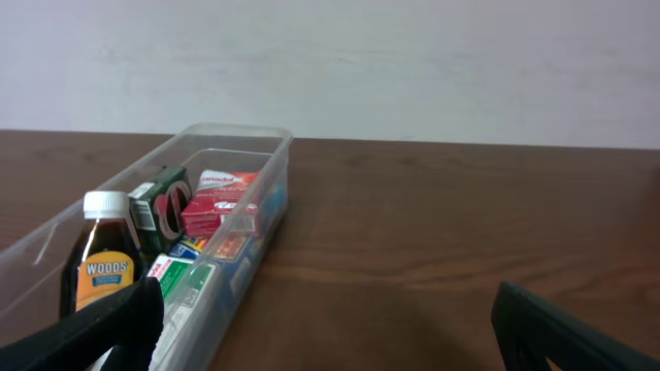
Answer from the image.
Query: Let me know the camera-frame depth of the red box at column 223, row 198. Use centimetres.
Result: About 32.9 centimetres
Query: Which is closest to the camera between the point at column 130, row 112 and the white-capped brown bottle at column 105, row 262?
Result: The white-capped brown bottle at column 105, row 262
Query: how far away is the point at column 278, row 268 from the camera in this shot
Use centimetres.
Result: About 33.9 centimetres
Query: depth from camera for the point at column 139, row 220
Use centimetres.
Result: About 28.3 centimetres
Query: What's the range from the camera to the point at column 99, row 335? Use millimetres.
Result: About 70 millimetres
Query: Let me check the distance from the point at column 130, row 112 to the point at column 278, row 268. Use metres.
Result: About 0.465 metres
